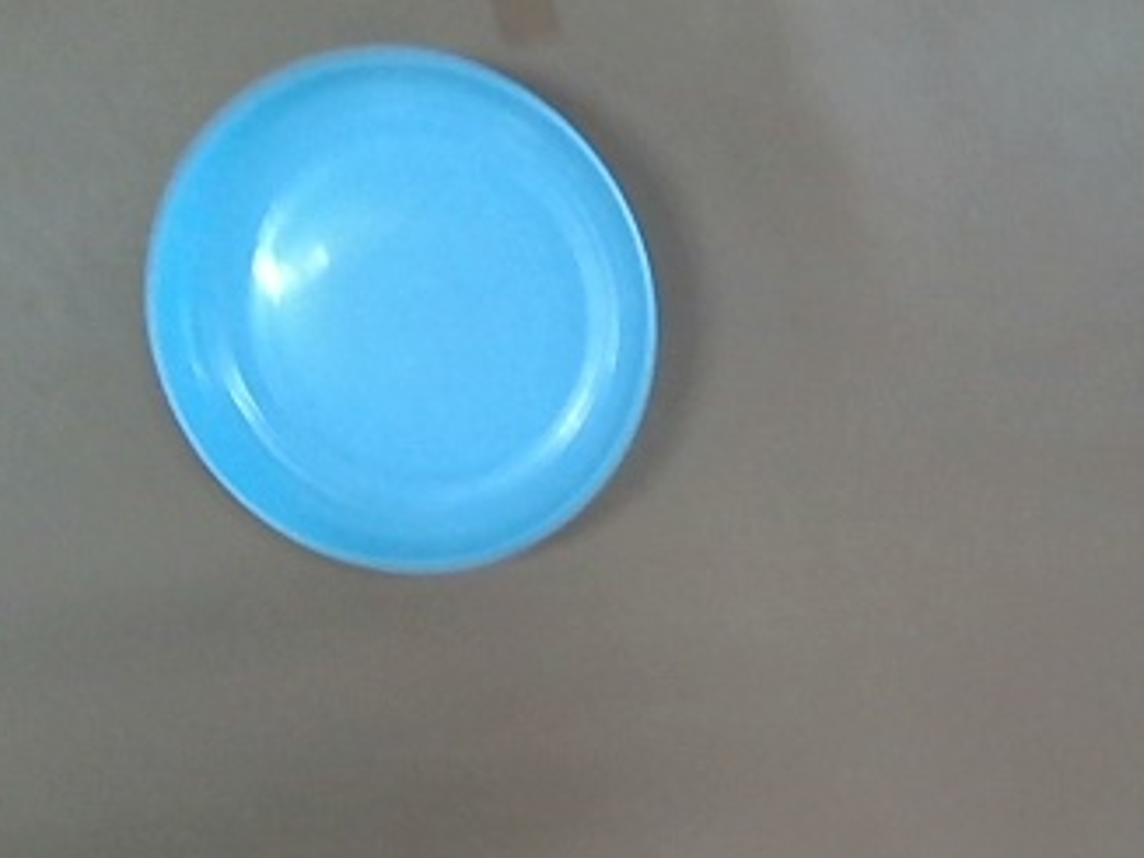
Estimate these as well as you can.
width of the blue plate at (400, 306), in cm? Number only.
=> 19.7
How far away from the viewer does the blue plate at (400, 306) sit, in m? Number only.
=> 0.539
